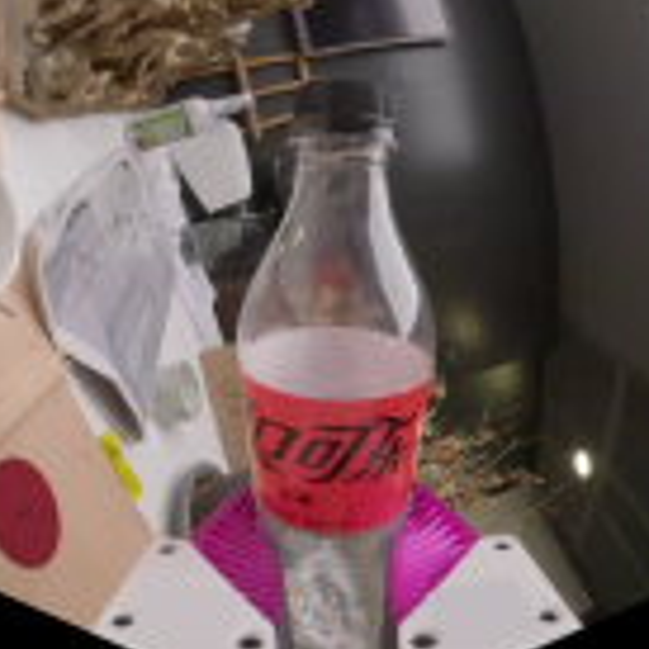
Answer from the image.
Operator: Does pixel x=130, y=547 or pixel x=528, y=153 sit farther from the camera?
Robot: pixel x=528, y=153
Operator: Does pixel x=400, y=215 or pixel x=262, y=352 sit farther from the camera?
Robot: pixel x=400, y=215
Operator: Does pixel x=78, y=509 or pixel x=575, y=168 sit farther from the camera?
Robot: pixel x=575, y=168
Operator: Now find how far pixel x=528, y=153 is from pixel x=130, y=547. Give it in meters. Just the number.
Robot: 2.79
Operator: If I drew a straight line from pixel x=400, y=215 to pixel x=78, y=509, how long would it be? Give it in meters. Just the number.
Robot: 2.34
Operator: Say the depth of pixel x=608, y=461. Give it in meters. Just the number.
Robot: 2.37
